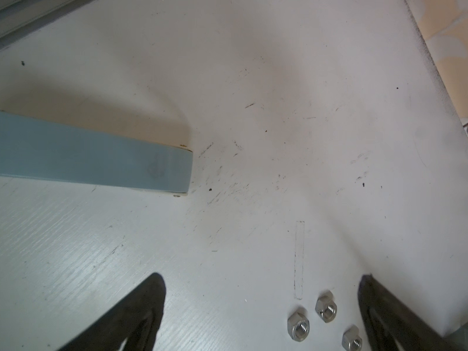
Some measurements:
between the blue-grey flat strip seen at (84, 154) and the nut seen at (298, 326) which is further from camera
The nut, it's more distant.
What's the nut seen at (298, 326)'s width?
Roughly 26 mm.
